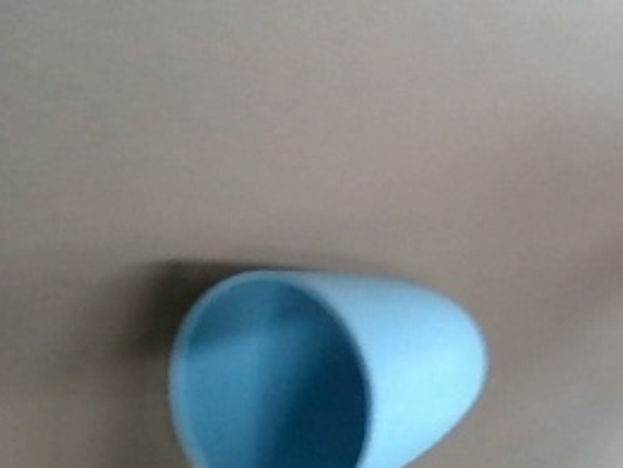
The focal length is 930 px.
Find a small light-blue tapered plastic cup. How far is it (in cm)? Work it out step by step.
Location: (317, 380)
Edge pixels: (171, 396), (478, 396)
Apparent size = 478 - 171 = 307 px
Real size ≈ 11.0 cm
Distance = focal length · real size / apparent size = 930 · 11.0 / 307 = 33.3 cm
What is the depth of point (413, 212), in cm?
38.4
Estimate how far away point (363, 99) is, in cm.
33.5
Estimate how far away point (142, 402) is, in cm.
29.8
